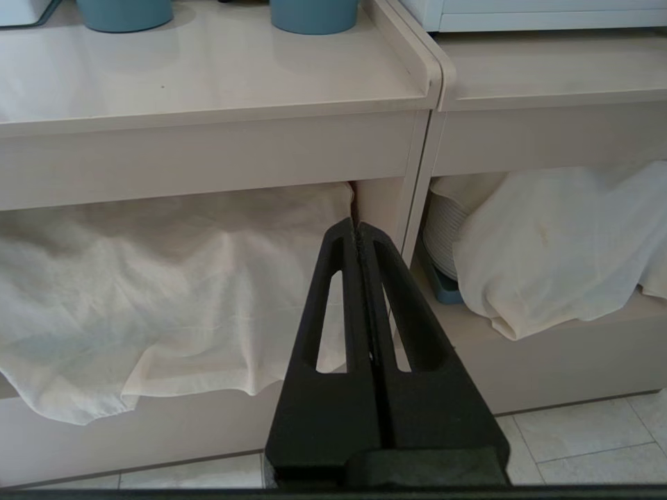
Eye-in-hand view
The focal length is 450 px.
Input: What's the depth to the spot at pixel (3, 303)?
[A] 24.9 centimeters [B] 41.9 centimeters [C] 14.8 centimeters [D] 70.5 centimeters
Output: [D]
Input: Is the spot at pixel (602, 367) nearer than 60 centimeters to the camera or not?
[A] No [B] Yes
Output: [A]
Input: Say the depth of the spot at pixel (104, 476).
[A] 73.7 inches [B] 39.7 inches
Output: [B]
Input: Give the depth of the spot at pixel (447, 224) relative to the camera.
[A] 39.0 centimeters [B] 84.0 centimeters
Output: [B]
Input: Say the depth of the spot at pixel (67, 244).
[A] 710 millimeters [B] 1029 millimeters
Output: [A]
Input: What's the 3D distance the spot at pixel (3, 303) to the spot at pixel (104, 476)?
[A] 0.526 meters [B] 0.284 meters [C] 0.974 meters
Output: [A]
